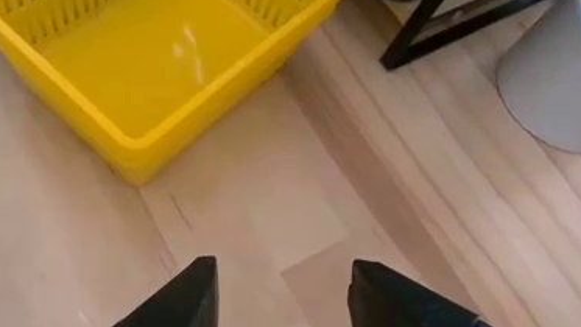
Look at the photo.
Prompt: What's the camera's distance to point 446,55?
A: 374 mm
B: 177 mm
C: 545 mm
D: 257 mm
Response: A

Prompt: Of point 542,105 and point 555,321, which is a longer way from the camera?
A: point 555,321
B: point 542,105
Response: B

Prompt: How far is it from point 134,228 over to point 204,321?
A: 181 mm
B: 718 mm
C: 361 mm
D: 1430 mm
Response: A

